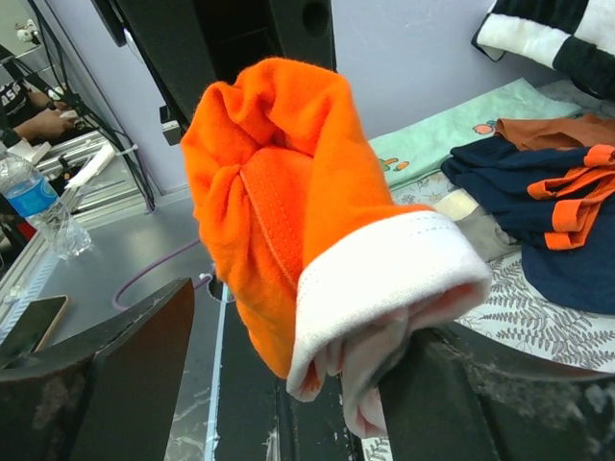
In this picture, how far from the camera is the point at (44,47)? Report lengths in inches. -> I'd estimate 23.7 in.
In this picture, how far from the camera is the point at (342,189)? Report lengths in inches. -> I'd estimate 3.7 in.
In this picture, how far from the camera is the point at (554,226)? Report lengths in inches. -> I'd estimate 15.4 in.
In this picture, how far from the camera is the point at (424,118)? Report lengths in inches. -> I'd estimate 29.4 in.
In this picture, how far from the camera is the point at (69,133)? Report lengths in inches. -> I'd estimate 48.6 in.
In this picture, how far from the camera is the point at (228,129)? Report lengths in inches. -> I'd estimate 4.6 in.
